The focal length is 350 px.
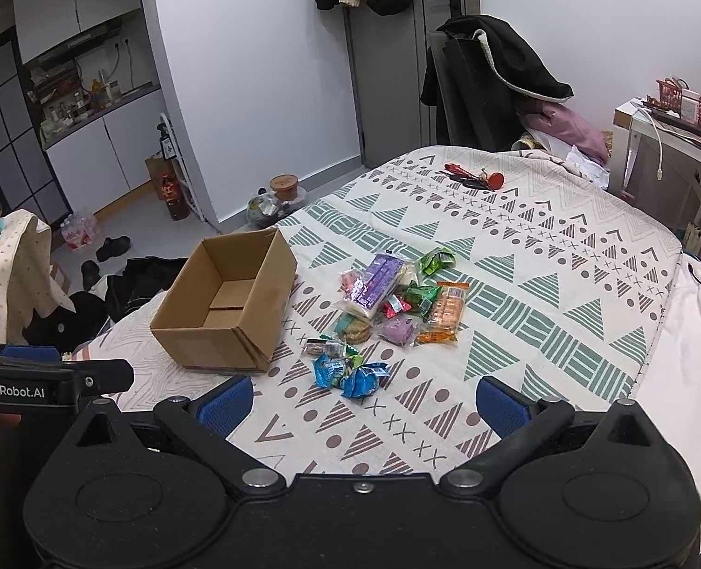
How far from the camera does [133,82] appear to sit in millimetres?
2067

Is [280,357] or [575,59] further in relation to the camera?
[575,59]

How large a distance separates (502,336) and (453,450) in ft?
0.552

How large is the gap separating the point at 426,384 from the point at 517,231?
0.368 m

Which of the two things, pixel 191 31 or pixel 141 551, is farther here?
pixel 191 31

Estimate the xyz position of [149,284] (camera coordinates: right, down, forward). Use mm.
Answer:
(-673, -2, 1024)

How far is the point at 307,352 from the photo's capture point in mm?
445

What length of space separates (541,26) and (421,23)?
531 millimetres

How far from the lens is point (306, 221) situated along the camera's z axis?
703 millimetres

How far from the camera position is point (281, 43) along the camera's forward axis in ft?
4.220

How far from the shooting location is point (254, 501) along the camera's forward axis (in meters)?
0.050

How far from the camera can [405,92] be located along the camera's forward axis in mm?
1439

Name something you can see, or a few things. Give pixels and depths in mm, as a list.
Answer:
- dark coat-draped chair (489,79): 791 mm

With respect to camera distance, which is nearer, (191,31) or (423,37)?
(191,31)

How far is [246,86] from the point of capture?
1.310 meters

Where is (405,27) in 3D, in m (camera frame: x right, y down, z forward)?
(0.227, -1.125, 1.199)

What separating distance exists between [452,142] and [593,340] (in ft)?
2.409

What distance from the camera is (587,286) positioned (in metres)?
0.443
